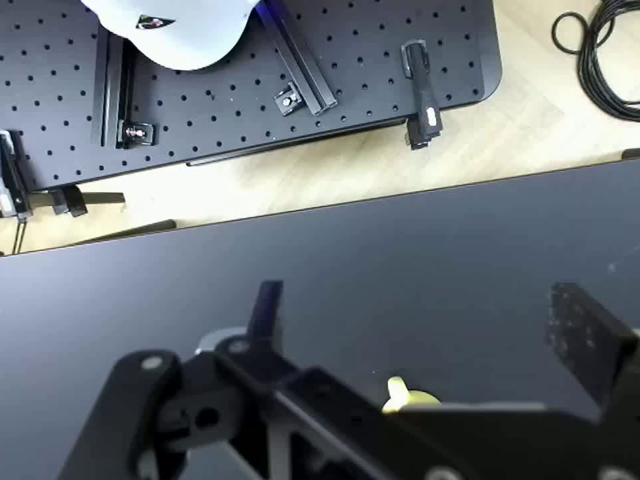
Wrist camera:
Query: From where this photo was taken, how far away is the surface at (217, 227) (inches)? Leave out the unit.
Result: 23.7
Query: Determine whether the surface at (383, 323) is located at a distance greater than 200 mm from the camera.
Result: yep
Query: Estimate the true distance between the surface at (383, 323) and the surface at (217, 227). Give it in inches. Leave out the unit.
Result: 9.2
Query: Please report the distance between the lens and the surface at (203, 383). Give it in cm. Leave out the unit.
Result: 11.1
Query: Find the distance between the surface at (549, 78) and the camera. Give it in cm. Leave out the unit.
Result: 124.3
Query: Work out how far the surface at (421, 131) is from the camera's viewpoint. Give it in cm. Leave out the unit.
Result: 58.7
